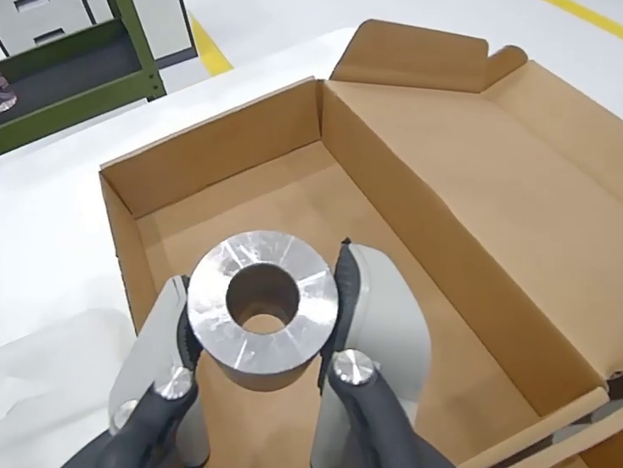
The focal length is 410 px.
Tell me the width of the round bore near (311, 297) in the real world. Answer in centimetres. No need to be exact. Reply in plain English.
Answer:
The round bore near (311, 297) is approximately 4 cm in width.
